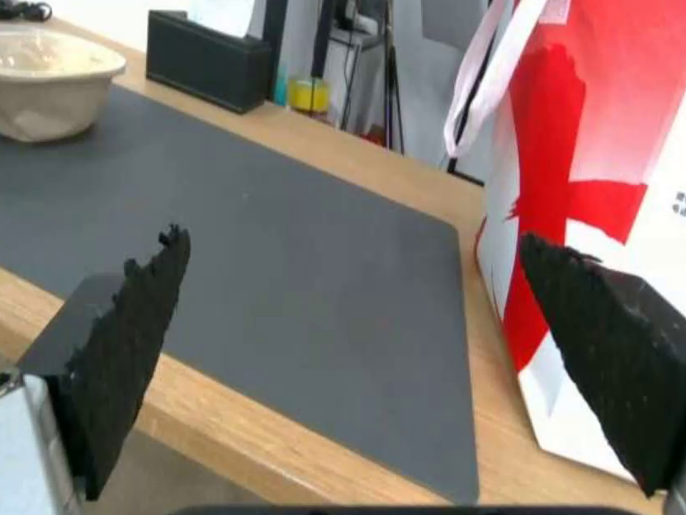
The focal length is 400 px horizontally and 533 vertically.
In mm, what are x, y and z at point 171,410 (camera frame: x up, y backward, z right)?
(-76, -257, -113)

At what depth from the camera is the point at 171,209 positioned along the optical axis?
0.427 m

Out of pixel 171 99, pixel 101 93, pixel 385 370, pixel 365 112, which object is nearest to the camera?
pixel 385 370

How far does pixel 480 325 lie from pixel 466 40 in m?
1.579

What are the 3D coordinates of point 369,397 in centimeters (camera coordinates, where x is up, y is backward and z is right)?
(-8.2, -31.4, 2.0)

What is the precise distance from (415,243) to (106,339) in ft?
1.567

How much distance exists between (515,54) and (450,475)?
0.234 meters

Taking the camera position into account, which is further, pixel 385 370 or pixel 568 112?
pixel 385 370

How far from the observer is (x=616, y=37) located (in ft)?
0.882

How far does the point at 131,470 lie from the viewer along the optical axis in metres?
1.088

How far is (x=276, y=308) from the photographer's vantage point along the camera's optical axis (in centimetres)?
35.7

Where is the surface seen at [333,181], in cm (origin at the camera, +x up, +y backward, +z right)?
(8.6, -60.5, -1.7)

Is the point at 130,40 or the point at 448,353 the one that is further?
the point at 130,40

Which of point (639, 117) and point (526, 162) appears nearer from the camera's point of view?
point (639, 117)

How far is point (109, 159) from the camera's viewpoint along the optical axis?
18.41 inches

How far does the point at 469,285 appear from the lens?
490 millimetres

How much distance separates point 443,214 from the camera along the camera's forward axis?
0.640 m

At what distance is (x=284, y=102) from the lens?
3.665 ft

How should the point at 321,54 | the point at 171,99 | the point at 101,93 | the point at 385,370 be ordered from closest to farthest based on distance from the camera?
the point at 385,370 → the point at 101,93 → the point at 171,99 → the point at 321,54

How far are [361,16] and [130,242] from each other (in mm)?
2256

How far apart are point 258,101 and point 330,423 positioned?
620 mm

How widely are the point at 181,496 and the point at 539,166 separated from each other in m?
1.113

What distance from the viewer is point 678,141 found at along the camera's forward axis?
0.251 m
